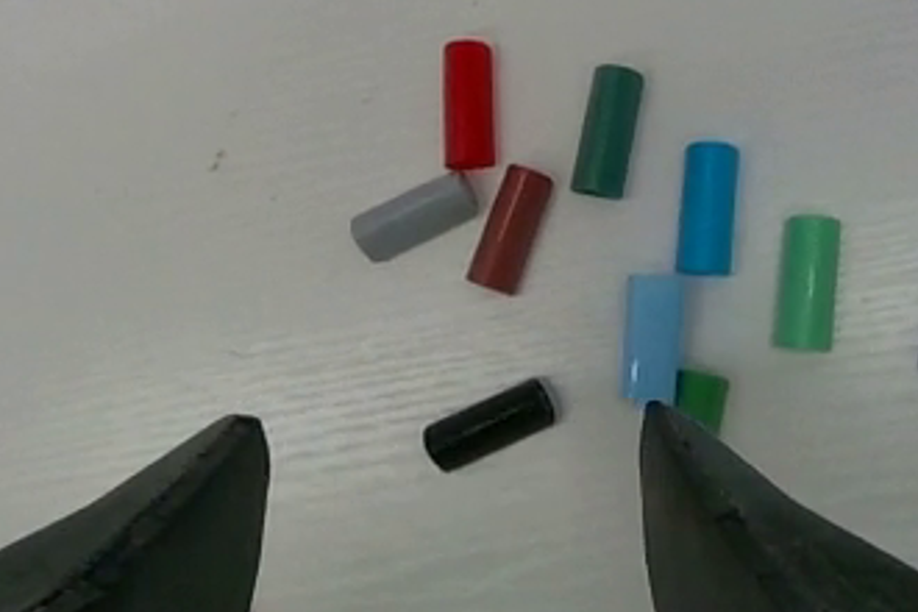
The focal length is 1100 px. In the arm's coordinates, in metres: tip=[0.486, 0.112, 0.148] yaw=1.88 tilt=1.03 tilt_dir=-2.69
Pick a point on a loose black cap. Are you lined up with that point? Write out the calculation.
Loose black cap: at (490, 427)
Where the gripper would land if it went straight down: (589, 437)
Error right in the image ≈ -0.022 m
Error up in the image ≈ 0.002 m
Image right, in the arm's axes = (cos(yaw), sin(yaw)) = (cos(1.88), sin(1.88)) = (-0.304, 0.953)
Image up, in the arm's axes = (-sin(yaw), cos(yaw)) = (-0.953, -0.304)
Move = error right * image right + error up * image up = -0.022 * (-0.304, 0.953) + 0.002 * (-0.953, -0.304) = (0.005, -0.022) m
Target = tip + move = (0.486, 0.112) + (0.005, -0.022) = (0.491, 0.090) m
Distance to move = sqrt(0.005^2 + (-0.022)^2) = 0.023 m
Lined up (within 0.02 m)? 0.023 >= 0.02, so no
